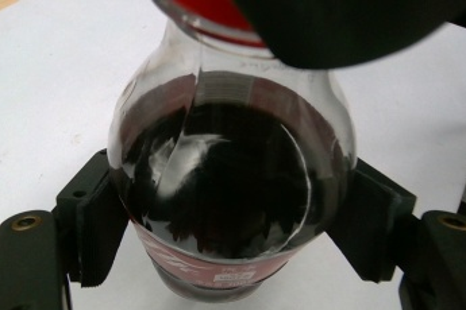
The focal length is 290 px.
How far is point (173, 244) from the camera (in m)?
0.074
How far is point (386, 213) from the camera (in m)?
0.075
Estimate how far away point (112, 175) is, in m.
0.083
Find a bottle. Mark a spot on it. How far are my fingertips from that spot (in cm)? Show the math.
Where the fingertips would meet: at (225, 181), depth ≈ 11.4 cm
Bottle: at (233, 139), depth ≈ 6.4 cm
Forward = object depth − fingertip depth = 6.4 − 11.4 = -5.0 cm
Right of the fingertips ≈ -0.2 cm
Down from the fingertips ≈ -1.2 cm
Distance = √(forward² + right² + down²) = √((-5.0)² + (-0.2)² + (-1.2)²) = 5.1 cm
